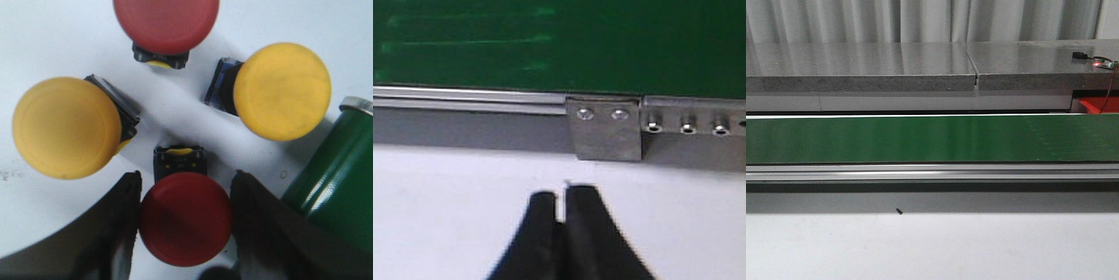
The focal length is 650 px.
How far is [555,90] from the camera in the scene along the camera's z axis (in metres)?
0.28

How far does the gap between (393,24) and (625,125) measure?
0.12m

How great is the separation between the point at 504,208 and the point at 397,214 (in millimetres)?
56

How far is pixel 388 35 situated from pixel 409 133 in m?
0.07

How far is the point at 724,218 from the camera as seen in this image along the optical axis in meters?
0.33

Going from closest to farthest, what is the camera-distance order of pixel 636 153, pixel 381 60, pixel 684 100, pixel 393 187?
pixel 684 100
pixel 381 60
pixel 636 153
pixel 393 187

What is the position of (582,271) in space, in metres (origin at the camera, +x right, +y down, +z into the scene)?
(0.003, 0.017, 0.088)

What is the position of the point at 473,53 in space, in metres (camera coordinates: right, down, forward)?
(-0.039, -0.039, 0.295)

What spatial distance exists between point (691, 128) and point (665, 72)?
0.086 feet

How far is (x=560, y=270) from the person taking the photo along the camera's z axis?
0.292ft

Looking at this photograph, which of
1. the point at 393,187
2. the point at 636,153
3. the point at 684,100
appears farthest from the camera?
the point at 393,187

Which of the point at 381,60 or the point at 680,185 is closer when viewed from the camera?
the point at 381,60

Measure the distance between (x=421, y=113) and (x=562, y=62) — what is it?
11.3 cm

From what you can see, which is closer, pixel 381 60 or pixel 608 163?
pixel 381 60

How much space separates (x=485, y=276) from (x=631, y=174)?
0.291 ft

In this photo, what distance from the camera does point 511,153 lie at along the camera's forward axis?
1.159ft

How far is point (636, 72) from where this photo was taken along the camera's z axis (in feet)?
0.93

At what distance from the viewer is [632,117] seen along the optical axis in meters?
0.29

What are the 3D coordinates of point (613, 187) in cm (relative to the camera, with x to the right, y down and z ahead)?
(2.8, 2.4, 34.0)

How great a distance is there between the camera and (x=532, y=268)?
8.7 cm

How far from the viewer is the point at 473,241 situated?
1.108 ft

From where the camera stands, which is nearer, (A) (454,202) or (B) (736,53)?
(B) (736,53)

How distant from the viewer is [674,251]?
32.5 cm
